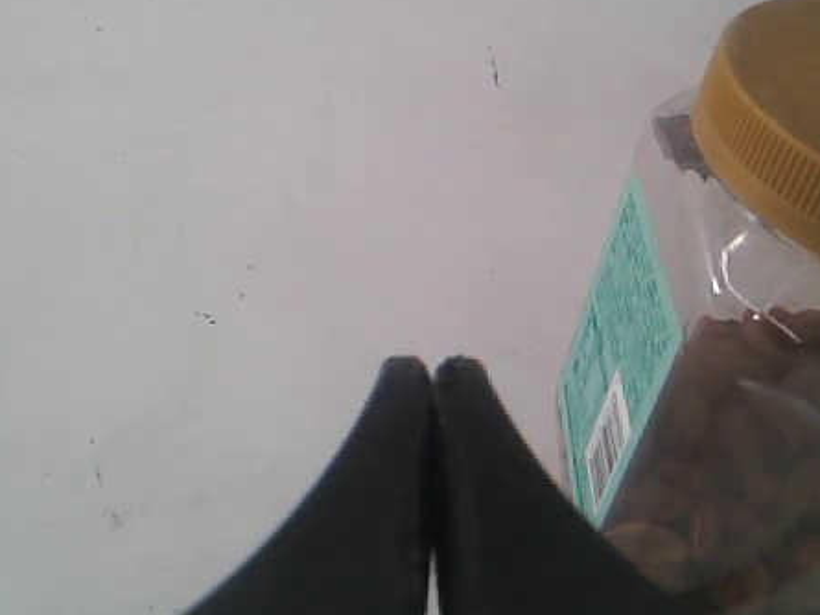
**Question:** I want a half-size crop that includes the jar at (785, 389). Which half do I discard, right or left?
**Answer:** left

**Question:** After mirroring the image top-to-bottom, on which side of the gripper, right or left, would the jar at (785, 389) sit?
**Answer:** right

